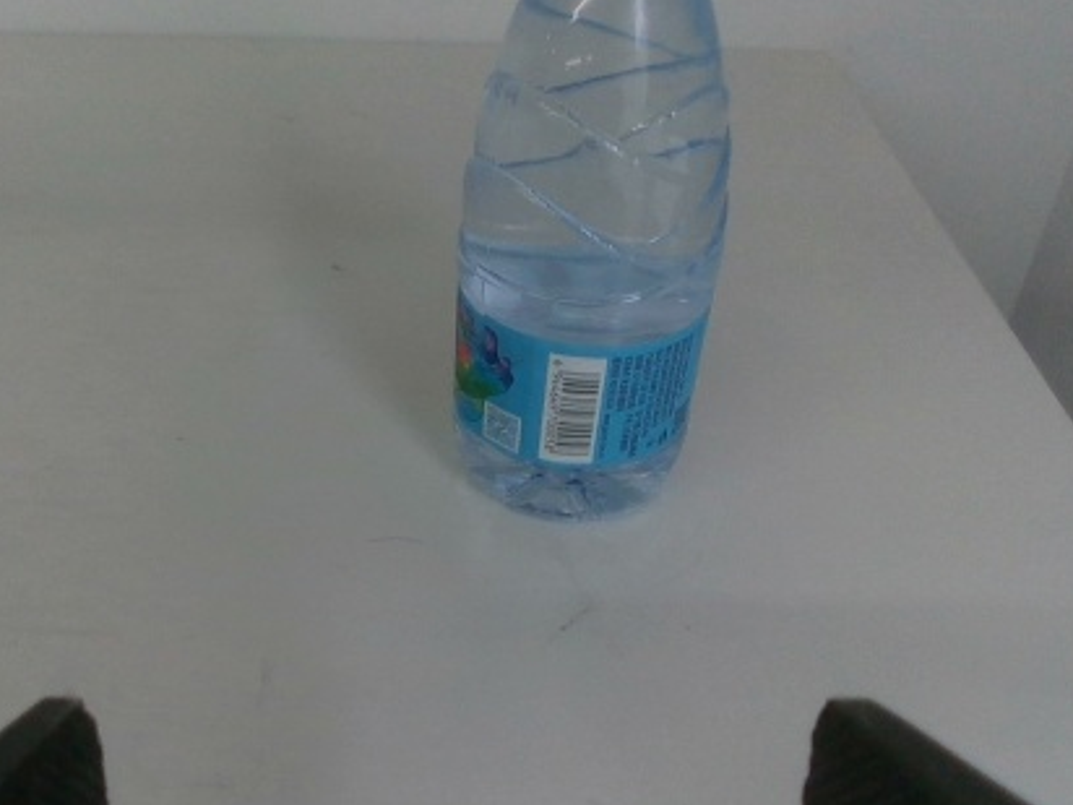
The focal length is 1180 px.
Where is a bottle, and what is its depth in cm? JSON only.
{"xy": [597, 165], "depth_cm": 25.0}
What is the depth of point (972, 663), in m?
0.283
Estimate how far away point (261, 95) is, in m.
0.528
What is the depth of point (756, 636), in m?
0.289
